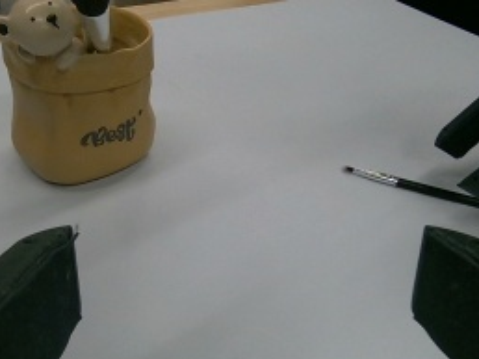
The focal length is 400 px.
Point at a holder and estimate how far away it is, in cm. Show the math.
Position in the image: (80, 97)
Edge pixels: (13, 93), (149, 93)
Apparent size = 149 − 13 = 136 px
Physical size ≈ 7.1 cm
Distance from the camera = focal length × physical size ÷ apparent size = 400 × 7.1 ÷ 136 = 20.9 cm
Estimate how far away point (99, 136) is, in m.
0.22
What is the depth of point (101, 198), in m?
0.24
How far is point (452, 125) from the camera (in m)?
0.27
